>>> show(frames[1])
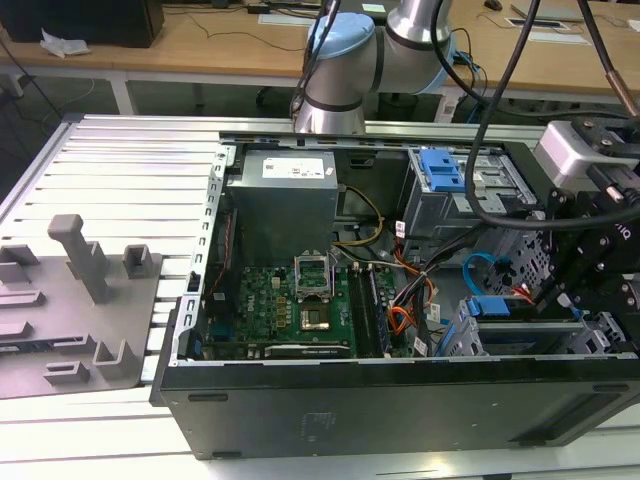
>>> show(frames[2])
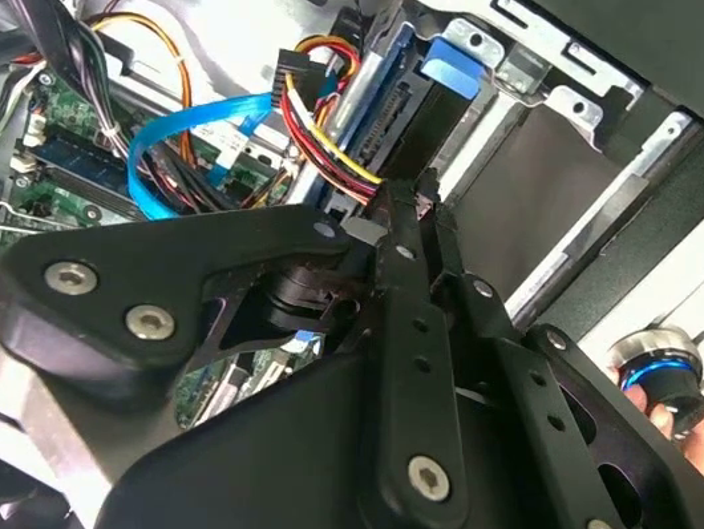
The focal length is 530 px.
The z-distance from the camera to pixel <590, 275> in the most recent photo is 0.16 metres.
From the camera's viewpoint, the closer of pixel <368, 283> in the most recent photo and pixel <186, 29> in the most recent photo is pixel <368, 283> in the most recent photo.
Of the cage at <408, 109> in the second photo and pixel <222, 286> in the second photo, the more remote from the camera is the cage at <408, 109> in the second photo.
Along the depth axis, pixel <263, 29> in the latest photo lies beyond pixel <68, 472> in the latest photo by 0.22 metres.
